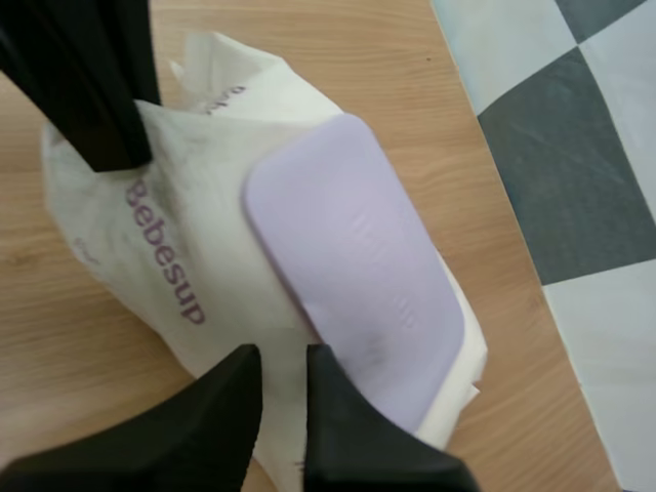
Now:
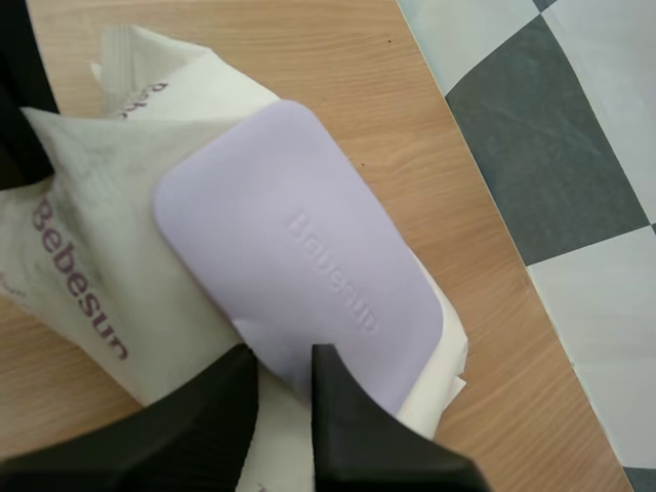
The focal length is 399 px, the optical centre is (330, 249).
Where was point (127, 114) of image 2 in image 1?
[211, 111]
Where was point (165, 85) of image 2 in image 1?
[243, 89]
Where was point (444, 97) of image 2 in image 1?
[476, 117]
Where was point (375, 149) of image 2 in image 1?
[408, 160]
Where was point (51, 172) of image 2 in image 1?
[149, 158]
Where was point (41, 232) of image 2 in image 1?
[134, 207]
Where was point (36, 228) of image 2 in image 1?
[129, 204]
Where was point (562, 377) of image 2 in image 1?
[569, 395]
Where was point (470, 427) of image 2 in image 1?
[479, 433]
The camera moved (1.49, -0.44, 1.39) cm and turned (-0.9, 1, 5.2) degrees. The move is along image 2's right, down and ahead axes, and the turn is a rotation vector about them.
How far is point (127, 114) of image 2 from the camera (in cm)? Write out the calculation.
In image 1: (211, 111)
Lens distortion: small
Corrected for the turn = (211, 111) rotated by (0.9, -1, -5.2) degrees = (190, 115)
Parallax in x = 190 - 127 = 63 px
Pixels from centre = 190 - 330 = -140 px
Depth = (focal length · move right - pixels from centre · move ahead) / parallax = (399 · 1.49 - (-140) · 1.39) / 63 = (594.51 - (-194.6)) / 63 = 789.11 / 63 = 12.5 cm
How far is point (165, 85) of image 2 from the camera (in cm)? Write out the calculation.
In image 1: (243, 89)
Lens distortion: small
Corrected for the turn = (243, 89) rotated by (0.9, -1, -5.2) degrees = (221, 90)
Parallax in x = 221 - 165 = 56 px
Pixels from centre = 221 - 330 = -109 px
Depth = (focal length · move right - pixels from centre · move ahead) / parallax = (399 · 1.49 - (-109) · 1.39) / 56 = (594.51 - (-151.51)) / 56 = 746.02 / 56 = 13.3 cm
